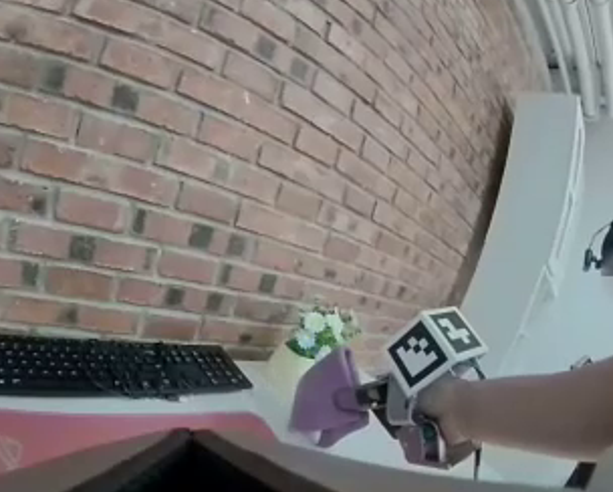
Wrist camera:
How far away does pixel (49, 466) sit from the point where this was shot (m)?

roughly 0.049 meters

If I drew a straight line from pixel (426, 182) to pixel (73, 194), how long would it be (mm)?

roughly 921 millimeters

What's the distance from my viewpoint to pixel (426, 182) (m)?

roughly 0.956 meters

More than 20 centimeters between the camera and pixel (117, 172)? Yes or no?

yes

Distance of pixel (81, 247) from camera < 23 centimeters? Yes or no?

no

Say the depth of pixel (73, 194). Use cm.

roughly 34.3 centimeters

